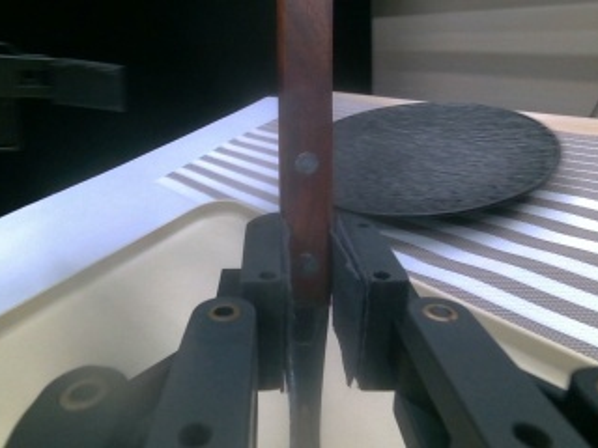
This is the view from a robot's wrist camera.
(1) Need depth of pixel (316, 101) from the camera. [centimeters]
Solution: 8.9
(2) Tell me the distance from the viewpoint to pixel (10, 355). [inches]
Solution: 9.4
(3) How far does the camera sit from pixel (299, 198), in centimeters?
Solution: 8.8
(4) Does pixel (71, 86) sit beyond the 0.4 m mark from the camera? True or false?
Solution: false
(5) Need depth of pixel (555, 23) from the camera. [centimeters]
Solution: 120.5
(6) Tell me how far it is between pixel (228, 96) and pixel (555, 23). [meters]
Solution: 0.980
